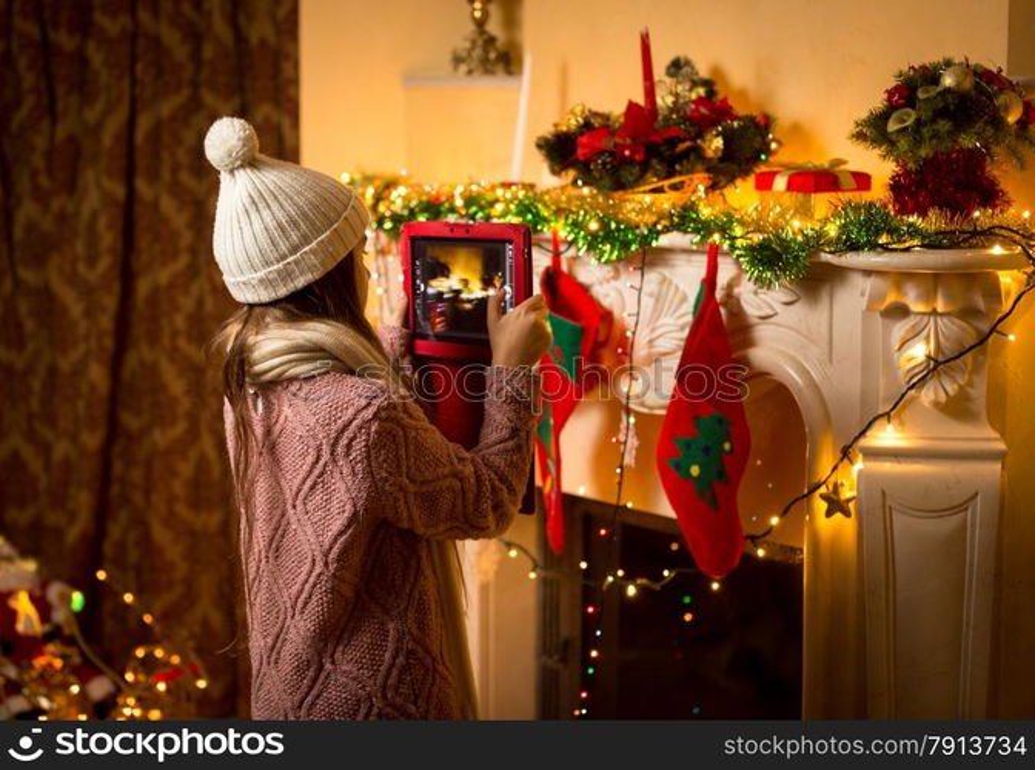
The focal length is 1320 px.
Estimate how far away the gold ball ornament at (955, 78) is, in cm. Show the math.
Opposite edges: (940, 78), (974, 78)
Real size ≈ 4.6 cm
Apparent size = 974 - 940 = 34 px
Distance = focal length × real size / apparent size = 1320 × 4.6 / 34 = 178.6 cm
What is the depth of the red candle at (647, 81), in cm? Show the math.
Opposite edges: (644, 28), (652, 123)
Real size ≈ 16.6 cm
Apparent size = √((652 - 644)² + (123 - 28)²) = 95 px
Distance = focal length × real size / apparent size = 1320 × 16.6 / 95 = 230.7 cm
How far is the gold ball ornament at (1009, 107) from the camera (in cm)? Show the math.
Opposite edges: (1009, 91), (1009, 123)
Real size ≈ 4.5 cm
Apparent size = 123 - 91 = 32 px
Distance = focal length × real size / apparent size = 1320 × 4.5 / 32 = 185.6 cm
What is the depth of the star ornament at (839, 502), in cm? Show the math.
Opposite edges: (818, 497), (855, 497)
Real size ≈ 5.6 cm
Apparent size = 855 - 818 = 37 px
Distance = focal length × real size / apparent size = 1320 × 5.6 / 37 = 199.8 cm
